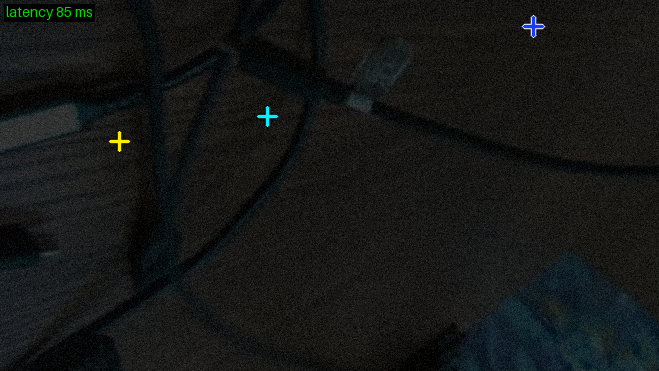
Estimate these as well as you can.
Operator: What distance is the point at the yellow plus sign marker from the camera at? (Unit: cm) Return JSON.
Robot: {"result_cm": 18.0}
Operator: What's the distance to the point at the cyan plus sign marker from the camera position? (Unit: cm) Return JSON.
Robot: {"result_cm": 21.7}
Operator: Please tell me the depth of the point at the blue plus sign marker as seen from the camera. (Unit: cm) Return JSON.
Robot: {"result_cm": 32.1}
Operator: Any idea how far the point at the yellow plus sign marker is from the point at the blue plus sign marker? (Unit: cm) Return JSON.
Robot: {"result_cm": 23.8}
